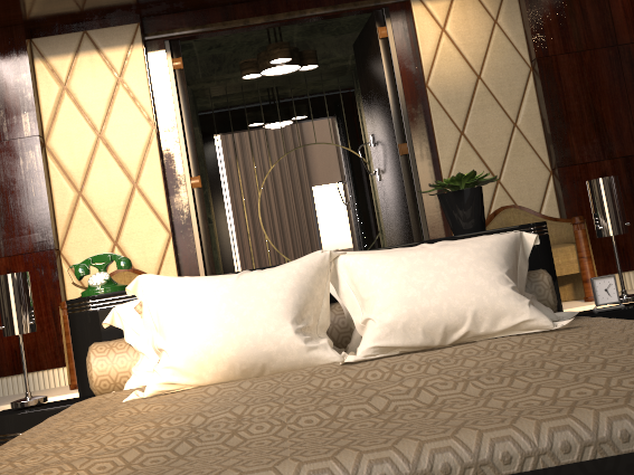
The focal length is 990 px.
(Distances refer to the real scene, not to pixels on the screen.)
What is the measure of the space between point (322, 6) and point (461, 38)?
2.63ft

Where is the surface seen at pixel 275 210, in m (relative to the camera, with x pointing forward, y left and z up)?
(7.26, 0.30, 0.20)

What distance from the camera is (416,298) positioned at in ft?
7.73

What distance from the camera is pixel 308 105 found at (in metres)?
7.31

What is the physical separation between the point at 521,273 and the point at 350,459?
4.69 ft

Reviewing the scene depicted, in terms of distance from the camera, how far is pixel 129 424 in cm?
183

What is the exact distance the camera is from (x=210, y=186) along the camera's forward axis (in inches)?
285

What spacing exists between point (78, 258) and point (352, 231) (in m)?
2.53

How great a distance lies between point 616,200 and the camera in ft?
9.94

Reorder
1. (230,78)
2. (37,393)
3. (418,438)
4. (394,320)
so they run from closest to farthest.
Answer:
(418,438) → (394,320) → (37,393) → (230,78)

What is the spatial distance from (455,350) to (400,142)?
3.54m

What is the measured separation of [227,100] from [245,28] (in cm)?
179

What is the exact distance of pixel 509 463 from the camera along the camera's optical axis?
120 cm

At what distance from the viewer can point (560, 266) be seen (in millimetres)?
4931

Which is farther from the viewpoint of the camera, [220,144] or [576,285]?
[220,144]

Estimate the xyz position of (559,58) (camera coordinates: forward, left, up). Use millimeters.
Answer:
(5359, -1321, 974)

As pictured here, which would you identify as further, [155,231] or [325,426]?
[155,231]

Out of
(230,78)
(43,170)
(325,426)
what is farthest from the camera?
(230,78)

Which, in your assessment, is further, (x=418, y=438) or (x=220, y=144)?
(x=220, y=144)

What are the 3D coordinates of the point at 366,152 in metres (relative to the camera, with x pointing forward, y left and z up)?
(7.32, -0.36, 0.63)

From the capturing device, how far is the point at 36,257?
5.18 metres

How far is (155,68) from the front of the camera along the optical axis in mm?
5485

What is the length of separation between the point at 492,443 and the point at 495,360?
70 centimetres
